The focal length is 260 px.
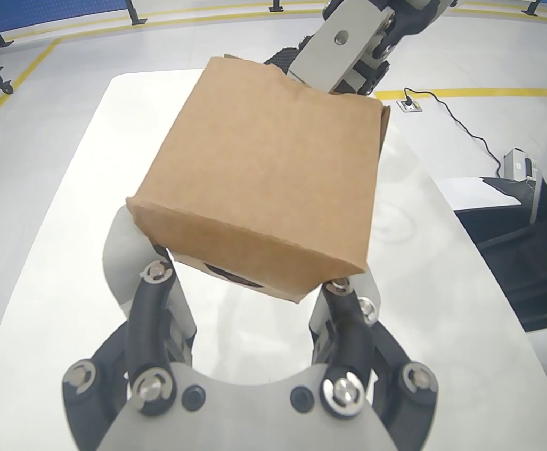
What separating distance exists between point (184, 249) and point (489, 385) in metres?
0.34

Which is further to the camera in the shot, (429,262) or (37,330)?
(429,262)

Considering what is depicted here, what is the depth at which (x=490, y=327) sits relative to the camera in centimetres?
29.7

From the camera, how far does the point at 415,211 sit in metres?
0.39

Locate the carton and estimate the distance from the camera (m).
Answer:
(265, 166), 0.088 m

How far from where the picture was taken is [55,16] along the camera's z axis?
2.21 meters

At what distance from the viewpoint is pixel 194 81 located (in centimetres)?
55.9

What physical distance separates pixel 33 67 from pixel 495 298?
3250 mm

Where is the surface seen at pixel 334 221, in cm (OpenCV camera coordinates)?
(1.9, -0.1, 8.2)

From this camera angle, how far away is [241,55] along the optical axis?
1.96 m

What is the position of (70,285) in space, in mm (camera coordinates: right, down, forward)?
(-247, 73, 283)

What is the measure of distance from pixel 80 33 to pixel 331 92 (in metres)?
3.54

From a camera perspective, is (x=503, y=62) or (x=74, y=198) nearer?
(x=74, y=198)

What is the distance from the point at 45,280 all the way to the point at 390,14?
1.344 feet

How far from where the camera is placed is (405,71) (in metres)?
1.87

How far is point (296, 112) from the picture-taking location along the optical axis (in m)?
0.10

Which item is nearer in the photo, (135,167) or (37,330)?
(37,330)

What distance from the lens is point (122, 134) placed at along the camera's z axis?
44.3 cm
